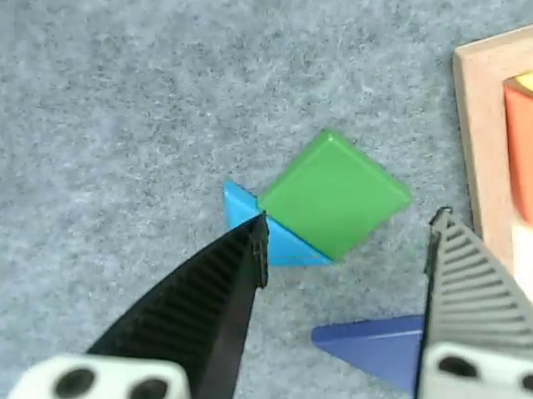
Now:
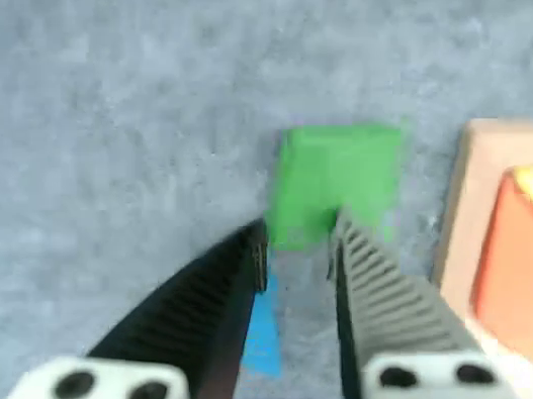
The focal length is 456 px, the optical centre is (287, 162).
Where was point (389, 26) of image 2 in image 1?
out of view
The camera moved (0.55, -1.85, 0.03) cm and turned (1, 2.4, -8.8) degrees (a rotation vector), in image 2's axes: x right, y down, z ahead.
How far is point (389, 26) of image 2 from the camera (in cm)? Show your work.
Match in image 1: out of view, so can't triangulate
Depth ≈ 10.6 cm
